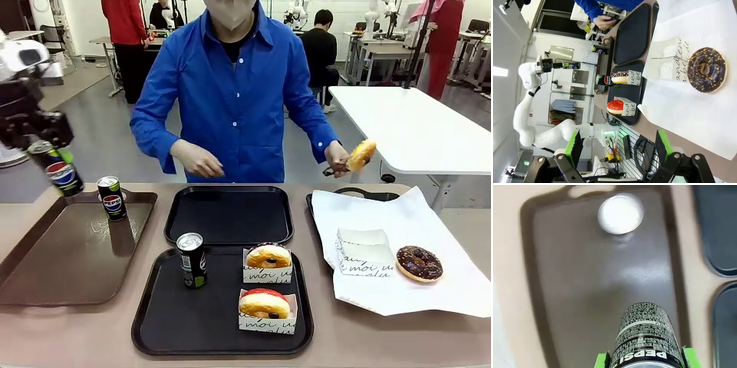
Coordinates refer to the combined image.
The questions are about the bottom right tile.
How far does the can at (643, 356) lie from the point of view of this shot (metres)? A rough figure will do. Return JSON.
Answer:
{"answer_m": 0.11}
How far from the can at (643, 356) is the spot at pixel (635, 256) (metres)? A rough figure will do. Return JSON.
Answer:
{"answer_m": 0.30}
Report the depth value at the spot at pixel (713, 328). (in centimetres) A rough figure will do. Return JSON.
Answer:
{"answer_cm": 40}
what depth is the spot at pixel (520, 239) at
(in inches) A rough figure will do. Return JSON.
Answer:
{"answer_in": 15}
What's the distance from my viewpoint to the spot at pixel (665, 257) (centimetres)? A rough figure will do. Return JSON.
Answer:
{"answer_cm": 40}
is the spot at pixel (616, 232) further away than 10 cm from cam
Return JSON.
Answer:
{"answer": true}
